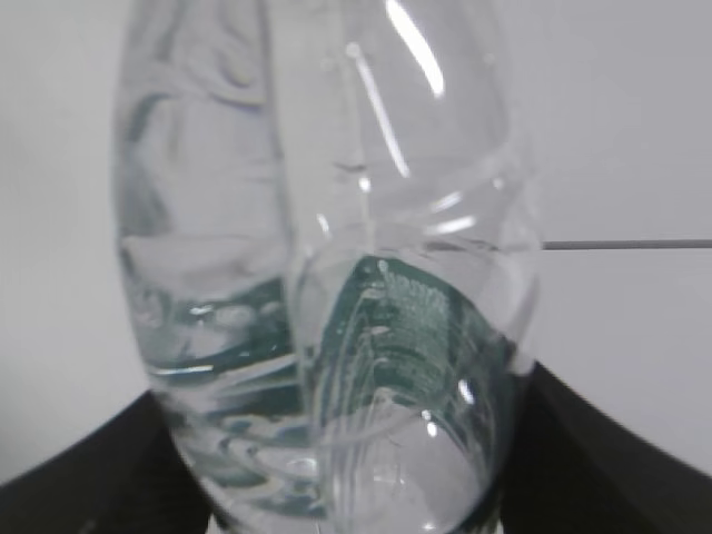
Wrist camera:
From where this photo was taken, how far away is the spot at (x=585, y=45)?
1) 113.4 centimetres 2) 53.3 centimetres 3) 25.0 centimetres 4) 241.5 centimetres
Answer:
3
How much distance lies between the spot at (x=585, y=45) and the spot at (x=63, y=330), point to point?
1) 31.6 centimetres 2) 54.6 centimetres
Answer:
1
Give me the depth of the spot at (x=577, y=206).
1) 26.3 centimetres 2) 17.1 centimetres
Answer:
1
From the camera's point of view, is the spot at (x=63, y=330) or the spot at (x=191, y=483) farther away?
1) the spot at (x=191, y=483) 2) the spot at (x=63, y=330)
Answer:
2
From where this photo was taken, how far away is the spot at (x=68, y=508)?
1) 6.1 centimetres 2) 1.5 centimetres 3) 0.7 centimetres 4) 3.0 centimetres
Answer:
1
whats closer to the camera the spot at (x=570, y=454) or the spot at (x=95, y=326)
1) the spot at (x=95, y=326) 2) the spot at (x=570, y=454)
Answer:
2
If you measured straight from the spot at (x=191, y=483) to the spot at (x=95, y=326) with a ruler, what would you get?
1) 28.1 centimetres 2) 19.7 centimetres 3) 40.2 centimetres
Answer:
1
